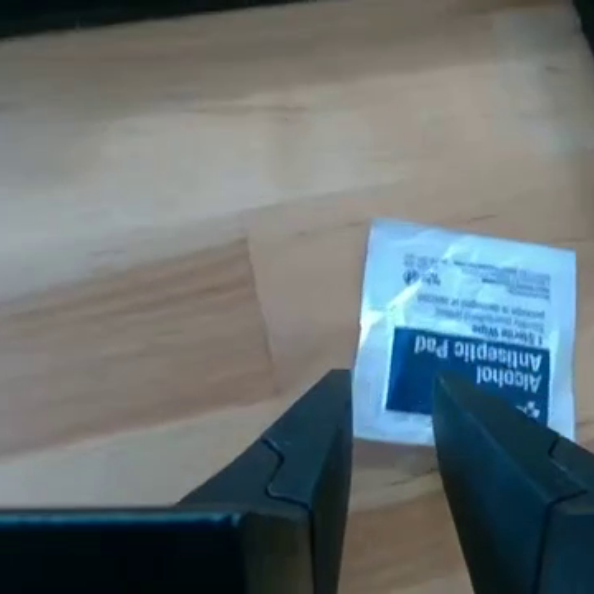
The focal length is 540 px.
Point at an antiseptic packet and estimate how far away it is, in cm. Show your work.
Location: (466, 330)
Endpoints: (360, 333), (575, 333)
Apparent size = 575 − 360 = 215 px
Real size ≈ 5.3 cm
Depth = focal length × real size ÷ apparent size = 540 × 5.3 ÷ 215 = 13.3 cm
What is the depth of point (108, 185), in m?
0.127
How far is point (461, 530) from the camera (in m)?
0.088
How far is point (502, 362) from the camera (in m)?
0.125
